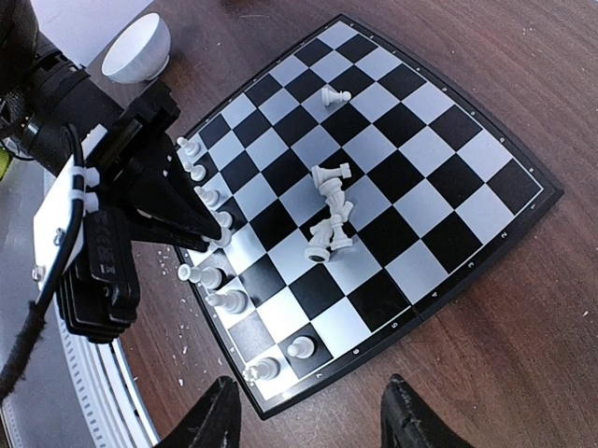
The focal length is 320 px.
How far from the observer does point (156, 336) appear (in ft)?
0.927

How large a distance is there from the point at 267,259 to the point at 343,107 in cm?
14.0

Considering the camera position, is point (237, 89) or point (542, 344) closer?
point (542, 344)

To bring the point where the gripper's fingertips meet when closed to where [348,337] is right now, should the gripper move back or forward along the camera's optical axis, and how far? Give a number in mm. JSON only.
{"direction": "forward", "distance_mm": 114}

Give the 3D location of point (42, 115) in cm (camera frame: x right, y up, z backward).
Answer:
(-13.2, 5.4, -11.6)

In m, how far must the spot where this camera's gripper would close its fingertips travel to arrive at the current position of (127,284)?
0.072

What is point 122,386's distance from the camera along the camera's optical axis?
282 millimetres

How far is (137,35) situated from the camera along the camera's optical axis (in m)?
0.390

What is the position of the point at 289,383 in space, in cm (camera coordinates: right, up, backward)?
(-1.1, -11.8, -21.1)

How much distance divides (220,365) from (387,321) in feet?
0.489

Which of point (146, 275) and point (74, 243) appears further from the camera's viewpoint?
point (146, 275)

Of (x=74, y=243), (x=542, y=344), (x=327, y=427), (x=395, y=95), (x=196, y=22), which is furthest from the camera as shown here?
(x=196, y=22)

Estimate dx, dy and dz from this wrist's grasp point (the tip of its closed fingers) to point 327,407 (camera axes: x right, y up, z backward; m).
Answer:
(0.016, -0.086, -0.119)

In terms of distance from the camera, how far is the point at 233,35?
370 mm

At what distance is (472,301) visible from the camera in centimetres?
19.7

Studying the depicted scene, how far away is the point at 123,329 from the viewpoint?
99 millimetres

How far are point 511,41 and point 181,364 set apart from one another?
0.450m

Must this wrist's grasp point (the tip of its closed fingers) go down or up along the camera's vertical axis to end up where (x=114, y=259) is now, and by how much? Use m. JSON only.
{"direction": "up", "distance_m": 0.041}

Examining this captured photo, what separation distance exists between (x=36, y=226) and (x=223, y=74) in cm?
30.2

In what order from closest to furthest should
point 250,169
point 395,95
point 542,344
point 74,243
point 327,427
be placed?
point 74,243, point 542,344, point 327,427, point 395,95, point 250,169

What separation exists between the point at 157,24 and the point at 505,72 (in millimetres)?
422

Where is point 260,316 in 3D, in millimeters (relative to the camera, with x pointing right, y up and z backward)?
(-33, -72, -232)

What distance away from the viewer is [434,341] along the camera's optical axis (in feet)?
0.655

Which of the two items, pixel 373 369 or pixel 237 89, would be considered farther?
pixel 237 89

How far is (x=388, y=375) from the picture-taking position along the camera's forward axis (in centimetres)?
20.4

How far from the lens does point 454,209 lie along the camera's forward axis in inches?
7.99

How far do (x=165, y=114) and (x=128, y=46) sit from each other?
1.234 feet
